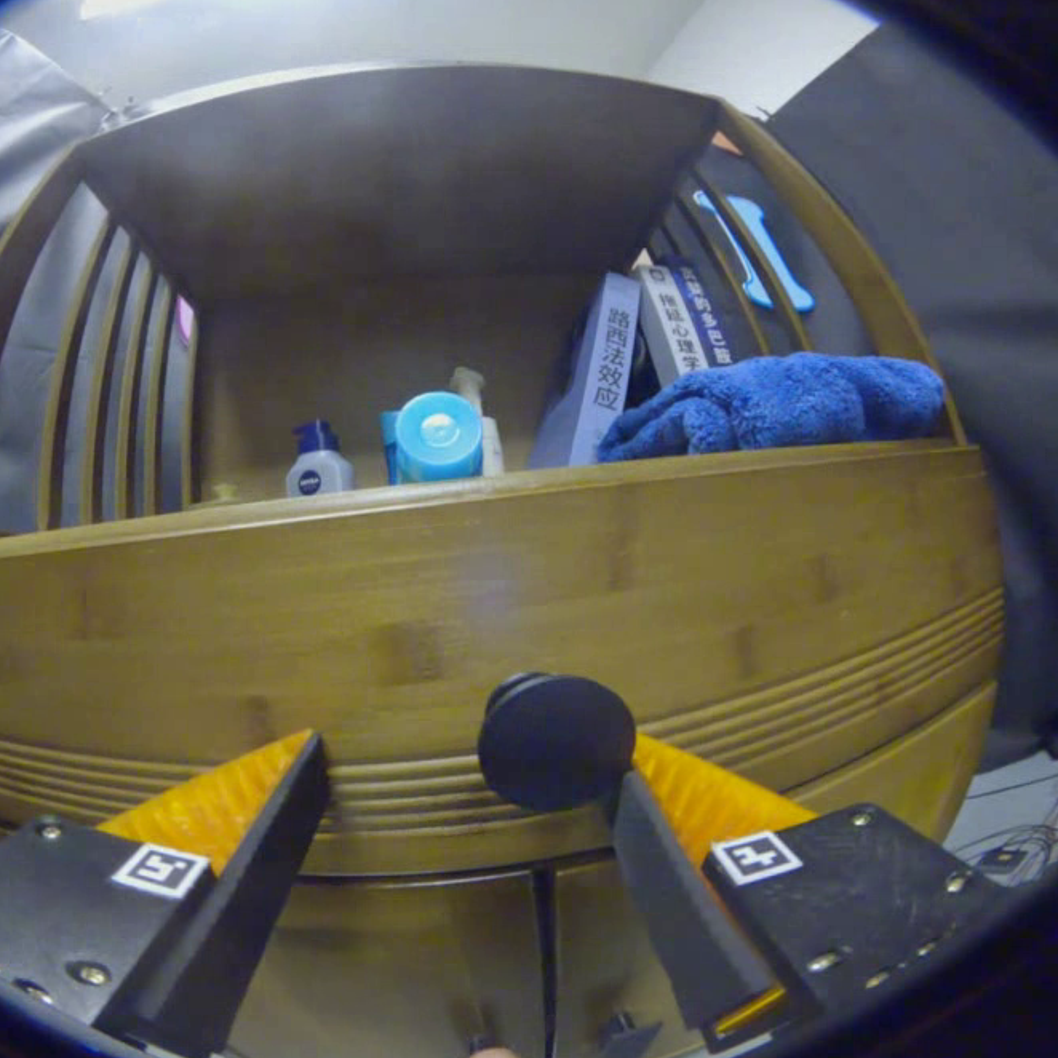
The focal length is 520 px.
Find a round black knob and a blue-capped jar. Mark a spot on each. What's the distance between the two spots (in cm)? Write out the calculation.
Round black knob: at (555, 740), depth ≈ 11.4 cm
Blue-capped jar: at (435, 435), depth ≈ 17.6 cm
Offset in the image plane ≈ 10.0 cm
Depth offset = 17.6 - 11.4 = 6.2 cm
Total distance = sqrt(offset in the image plane^2 + depth offset^2) = sqrt(10.0^2 + 6.2^2) = 11.8 cm
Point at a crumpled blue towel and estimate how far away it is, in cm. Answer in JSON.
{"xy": [779, 403], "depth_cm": 18.5}
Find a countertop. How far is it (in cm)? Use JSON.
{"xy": [253, 509], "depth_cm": 15.9}
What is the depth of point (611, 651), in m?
0.153
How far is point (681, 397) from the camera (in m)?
0.227
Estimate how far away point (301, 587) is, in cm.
15.1
